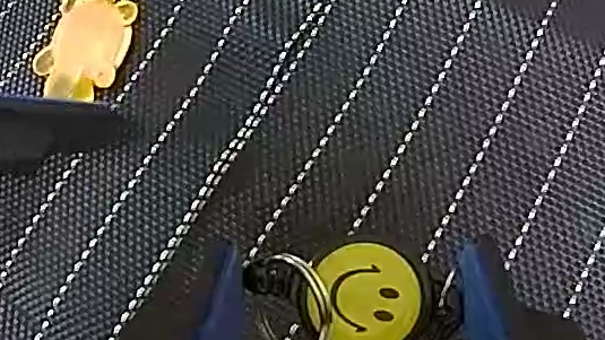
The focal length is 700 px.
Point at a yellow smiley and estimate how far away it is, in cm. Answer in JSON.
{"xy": [374, 286], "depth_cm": 11.8}
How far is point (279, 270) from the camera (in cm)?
12.2
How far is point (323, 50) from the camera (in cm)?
20.4
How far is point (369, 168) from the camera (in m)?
0.189
